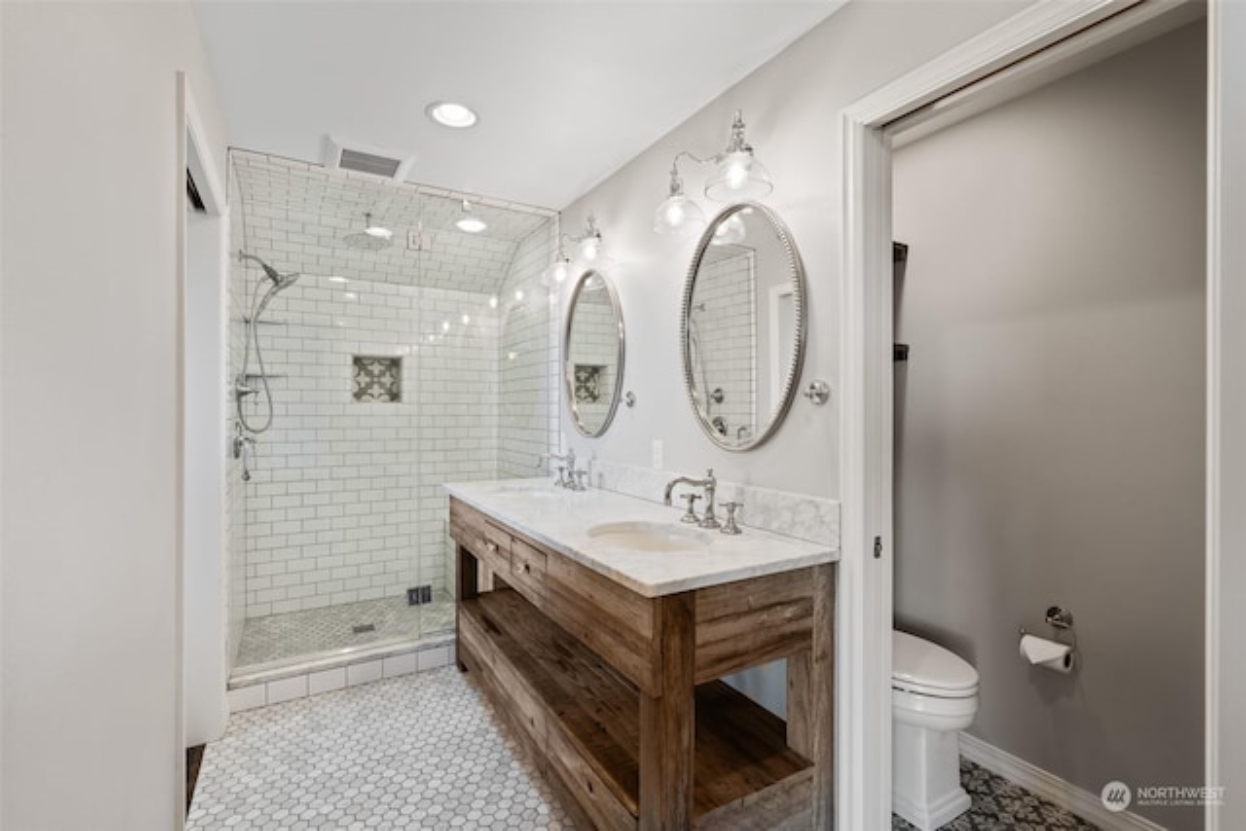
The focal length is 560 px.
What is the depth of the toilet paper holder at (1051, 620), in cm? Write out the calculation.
Edges: (1018, 637), (1076, 637)
Physical span ≈ 19.3 cm
Span in the image = 1076 − 1018 = 58 px
Depth = focal length × physical span ÷ span in the image = 560 × 19.3 ÷ 58 = 186.3 cm
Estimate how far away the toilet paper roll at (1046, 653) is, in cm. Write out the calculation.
Edges: (1019, 645), (1073, 661)
Physical span ≈ 18.3 cm
Span in the image = √((1073 − 1019)² + (661 − 645)²) = 56 px
Depth = focal length × physical span ÷ span in the image = 560 × 18.3 ÷ 56 = 183.0 cm
